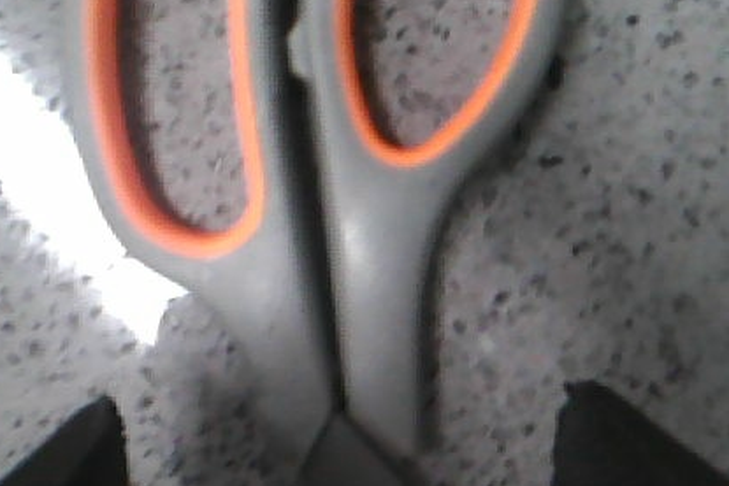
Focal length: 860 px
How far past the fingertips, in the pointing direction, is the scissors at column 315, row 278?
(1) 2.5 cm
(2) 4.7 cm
(1)

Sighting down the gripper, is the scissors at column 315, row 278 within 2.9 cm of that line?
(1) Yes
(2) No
(1)

